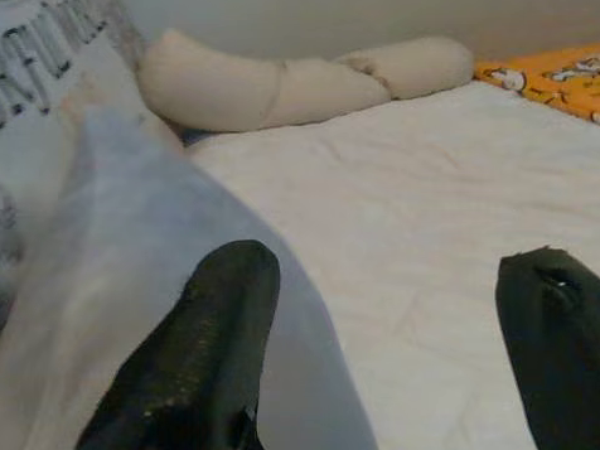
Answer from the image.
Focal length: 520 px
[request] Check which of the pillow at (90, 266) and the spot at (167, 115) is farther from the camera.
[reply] The spot at (167, 115).
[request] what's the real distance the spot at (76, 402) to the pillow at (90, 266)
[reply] 3.0 in.
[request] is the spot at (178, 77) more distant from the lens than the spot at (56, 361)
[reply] Yes.
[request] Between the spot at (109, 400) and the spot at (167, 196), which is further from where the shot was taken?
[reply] The spot at (167, 196).
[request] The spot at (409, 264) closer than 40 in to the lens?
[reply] Yes.
